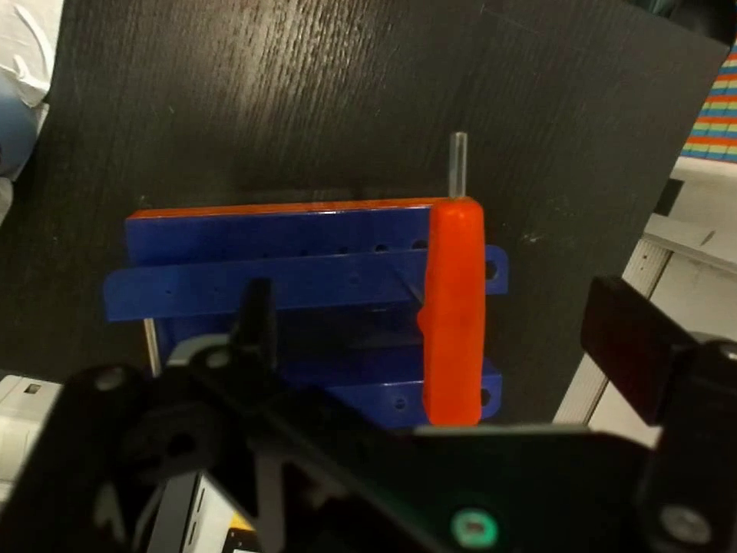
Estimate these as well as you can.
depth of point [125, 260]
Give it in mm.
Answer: 339 millimetres
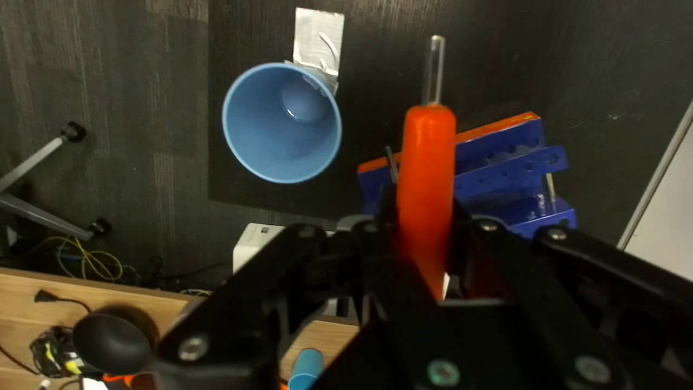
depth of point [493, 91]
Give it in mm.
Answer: 432 millimetres
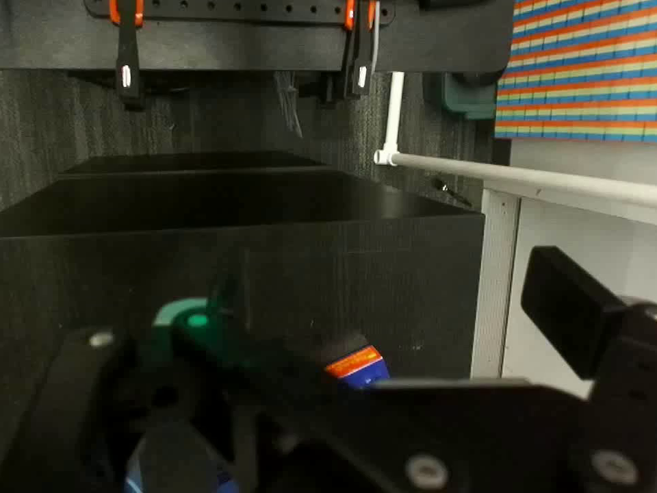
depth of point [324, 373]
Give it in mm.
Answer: 89 millimetres
